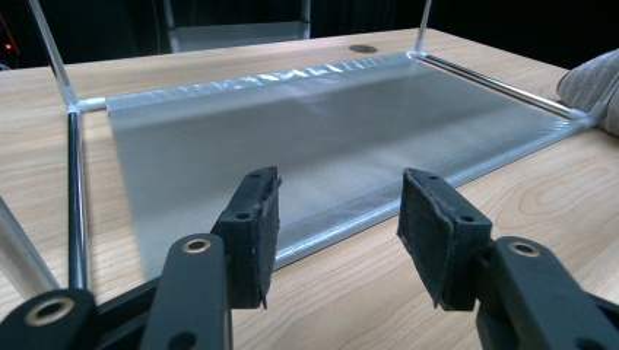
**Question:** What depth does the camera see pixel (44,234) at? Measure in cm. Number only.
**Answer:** 19.2

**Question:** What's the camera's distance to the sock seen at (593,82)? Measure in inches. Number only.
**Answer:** 13.6

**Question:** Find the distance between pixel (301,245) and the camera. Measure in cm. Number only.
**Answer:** 19.5

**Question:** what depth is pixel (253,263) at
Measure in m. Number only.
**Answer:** 0.076

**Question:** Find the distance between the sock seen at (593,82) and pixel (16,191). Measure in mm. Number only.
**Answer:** 542

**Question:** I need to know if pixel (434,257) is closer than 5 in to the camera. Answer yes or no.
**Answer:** yes

